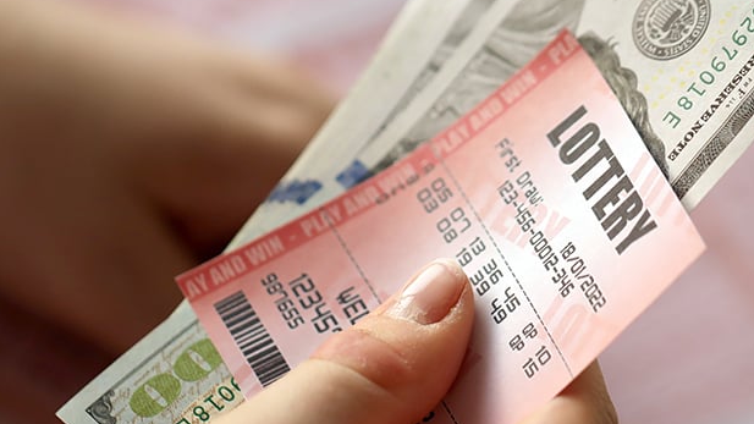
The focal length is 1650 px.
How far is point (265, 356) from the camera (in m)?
0.28
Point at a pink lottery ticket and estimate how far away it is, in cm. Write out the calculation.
Pixel: (515, 249)
Opposite edges: (242, 385), (655, 165)
Size in the image = sqrt((655 - 242)**2 + (385 - 165)**2) = 468 px
Physical size ~ 7.8 cm
Distance from the camera = focal length * physical size / size in the image = 1650 * 7.8 / 468 = 27.5 cm
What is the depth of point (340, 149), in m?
0.31
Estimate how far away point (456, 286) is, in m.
0.27
